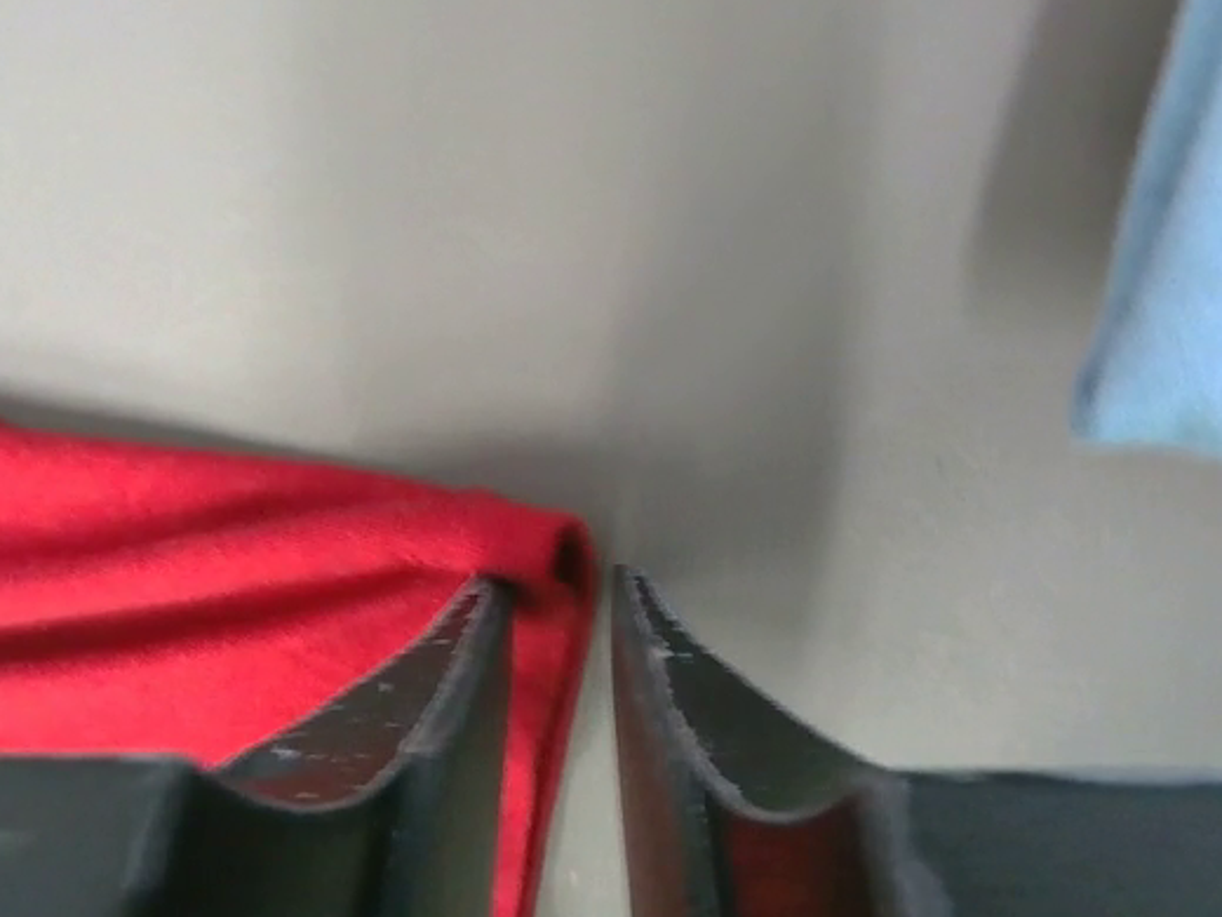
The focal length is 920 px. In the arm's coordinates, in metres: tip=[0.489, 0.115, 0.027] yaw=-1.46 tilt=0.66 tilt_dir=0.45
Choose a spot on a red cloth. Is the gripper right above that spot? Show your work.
Red cloth: at (43, 591)
Where the gripper would land: (559, 584)
Gap right in the image ≈ -0.094 m
Gap up in the image ≈ -0.009 m
Image right, in the arm's axes = (cos(yaw), sin(yaw)) = (cos(-1.46), sin(-1.46)) = (0.111, -0.994)
Image up, in the arm's axes = (-sin(yaw), cos(yaw)) = (0.994, 0.111)
Move = gap right · image right + gap up · image up = -0.094 · (0.111, -0.994) + (-0.009) · (0.994, 0.111) = (-0.019, 0.092) m
New position = tip + move = (0.489, 0.115) + (-0.019, 0.092) = (0.470, 0.207) m
Length of the move = √((-0.019)² + 0.092²) = 0.094 m
Lined up (within 0.02 m)? 0.094 ≥ 0.02, so no
